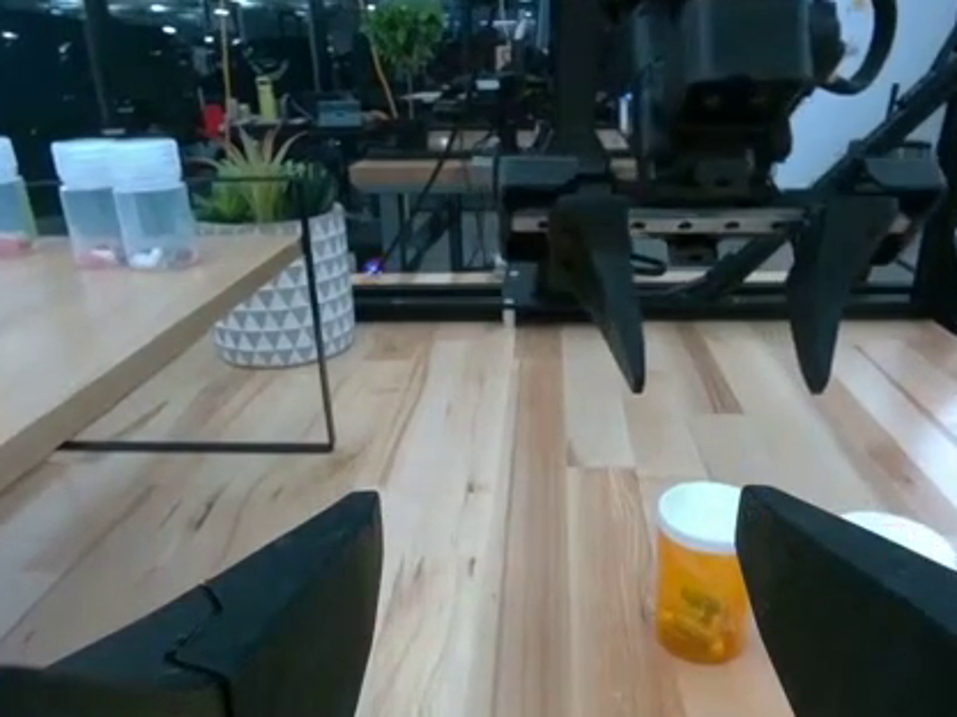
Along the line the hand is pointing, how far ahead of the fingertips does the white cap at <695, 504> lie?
About 179mm.
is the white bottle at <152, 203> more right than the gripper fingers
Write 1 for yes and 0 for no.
0
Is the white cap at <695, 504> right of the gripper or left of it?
Right.
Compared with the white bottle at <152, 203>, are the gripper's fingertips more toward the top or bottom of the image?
Bottom.
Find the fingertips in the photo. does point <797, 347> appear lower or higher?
Higher.
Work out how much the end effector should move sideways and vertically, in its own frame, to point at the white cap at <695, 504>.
75mm to the right, 93mm down.
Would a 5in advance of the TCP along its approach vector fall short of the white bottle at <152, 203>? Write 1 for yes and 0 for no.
1
